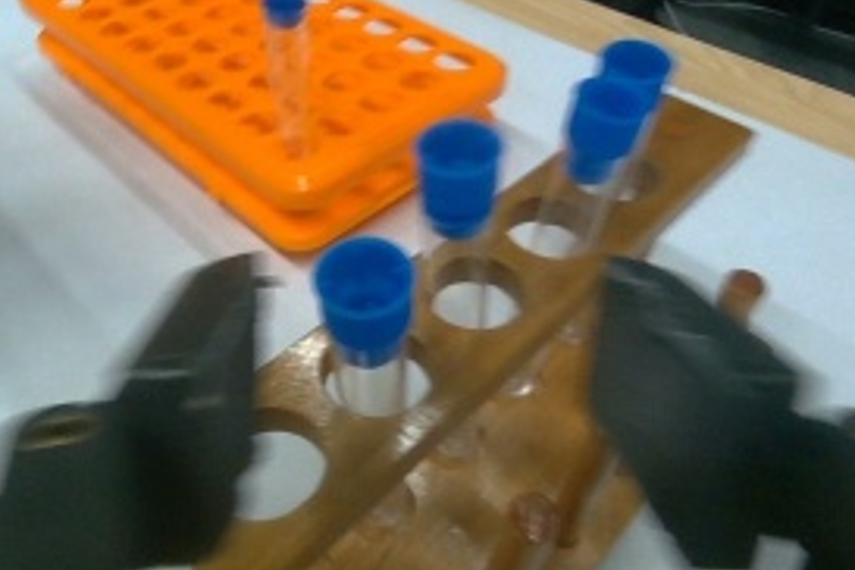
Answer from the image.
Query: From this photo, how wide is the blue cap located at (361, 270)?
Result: 1.4 cm
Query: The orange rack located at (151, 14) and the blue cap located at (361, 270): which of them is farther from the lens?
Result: the orange rack
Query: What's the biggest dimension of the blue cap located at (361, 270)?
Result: 2.1 cm
